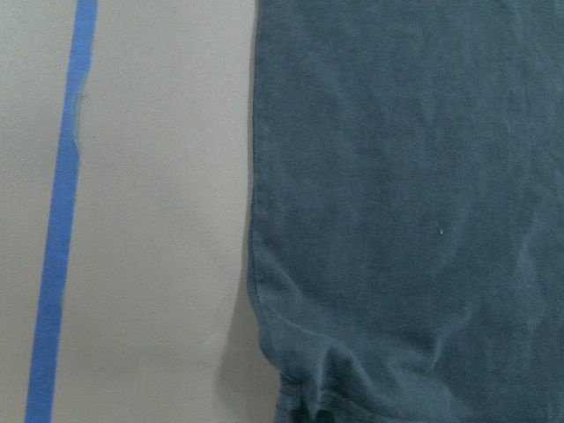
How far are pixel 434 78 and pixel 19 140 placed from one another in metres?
0.213

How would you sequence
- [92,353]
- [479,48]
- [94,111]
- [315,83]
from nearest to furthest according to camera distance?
[92,353]
[94,111]
[315,83]
[479,48]

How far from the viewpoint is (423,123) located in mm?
221

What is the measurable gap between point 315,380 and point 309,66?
0.154 meters

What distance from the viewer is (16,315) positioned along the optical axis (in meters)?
0.172

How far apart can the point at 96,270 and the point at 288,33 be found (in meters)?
0.153

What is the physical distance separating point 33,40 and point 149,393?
174 mm

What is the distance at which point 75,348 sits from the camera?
0.568 ft

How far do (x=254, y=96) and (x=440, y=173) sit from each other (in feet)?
0.344

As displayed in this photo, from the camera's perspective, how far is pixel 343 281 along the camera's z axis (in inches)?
7.69

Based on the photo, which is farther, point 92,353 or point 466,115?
point 466,115

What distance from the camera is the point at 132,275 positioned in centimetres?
18.3

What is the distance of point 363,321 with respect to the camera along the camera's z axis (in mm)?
193

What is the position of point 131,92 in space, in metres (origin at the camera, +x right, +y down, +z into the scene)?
(-0.073, -0.059, 0.199)

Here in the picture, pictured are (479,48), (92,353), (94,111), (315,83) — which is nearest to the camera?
(92,353)

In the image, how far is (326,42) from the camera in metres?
0.221

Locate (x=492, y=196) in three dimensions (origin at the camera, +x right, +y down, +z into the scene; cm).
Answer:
(11.2, -0.9, 21.9)

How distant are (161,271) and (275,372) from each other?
6.8 cm

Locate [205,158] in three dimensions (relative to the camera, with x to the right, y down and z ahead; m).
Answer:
(-0.037, -0.027, 0.199)

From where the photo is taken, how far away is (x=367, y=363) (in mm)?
185

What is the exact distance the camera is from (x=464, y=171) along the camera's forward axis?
21.9 cm

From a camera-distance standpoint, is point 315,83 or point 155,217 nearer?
point 155,217

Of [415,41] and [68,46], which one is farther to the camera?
[415,41]
